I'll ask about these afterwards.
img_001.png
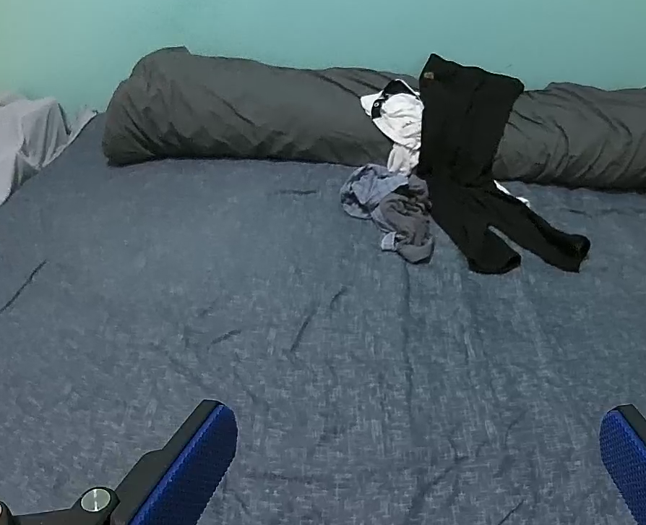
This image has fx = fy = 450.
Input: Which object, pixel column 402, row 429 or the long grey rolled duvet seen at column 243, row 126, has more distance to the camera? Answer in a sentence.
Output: That would be the long grey rolled duvet seen at column 243, row 126.
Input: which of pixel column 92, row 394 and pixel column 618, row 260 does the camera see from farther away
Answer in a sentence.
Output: I think pixel column 618, row 260.
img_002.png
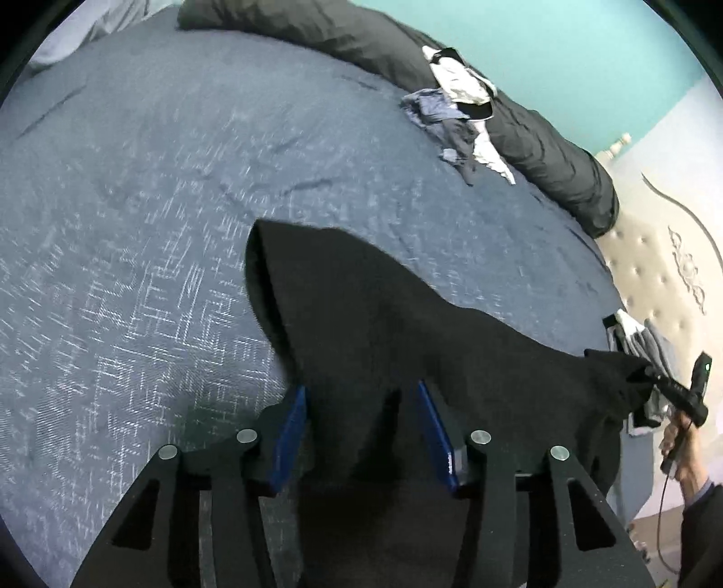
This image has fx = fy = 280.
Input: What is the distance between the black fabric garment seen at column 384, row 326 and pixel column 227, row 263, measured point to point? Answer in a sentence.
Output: It comes to 4.4 inches.
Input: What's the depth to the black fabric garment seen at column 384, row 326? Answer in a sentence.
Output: The black fabric garment seen at column 384, row 326 sits about 6.9 inches away.
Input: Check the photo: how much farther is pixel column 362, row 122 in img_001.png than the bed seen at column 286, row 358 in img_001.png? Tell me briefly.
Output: 11.1 inches.
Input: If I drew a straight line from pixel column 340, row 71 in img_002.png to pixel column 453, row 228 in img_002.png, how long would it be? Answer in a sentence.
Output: My estimate is 18.6 inches.
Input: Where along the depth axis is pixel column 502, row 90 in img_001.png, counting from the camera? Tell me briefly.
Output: About 28.9 inches from the camera.
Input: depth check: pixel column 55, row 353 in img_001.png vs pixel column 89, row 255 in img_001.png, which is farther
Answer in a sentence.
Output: It would be pixel column 89, row 255 in img_001.png.
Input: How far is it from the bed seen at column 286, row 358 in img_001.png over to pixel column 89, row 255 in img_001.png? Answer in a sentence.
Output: My estimate is 18.1 inches.
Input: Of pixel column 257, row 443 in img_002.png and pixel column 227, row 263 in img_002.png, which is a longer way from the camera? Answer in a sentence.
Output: Pixel column 227, row 263 in img_002.png is deeper.
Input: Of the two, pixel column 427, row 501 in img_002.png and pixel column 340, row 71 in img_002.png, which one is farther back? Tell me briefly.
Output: Probably pixel column 340, row 71 in img_002.png.
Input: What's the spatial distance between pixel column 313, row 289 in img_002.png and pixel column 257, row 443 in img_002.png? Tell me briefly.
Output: Around 4.4 inches.
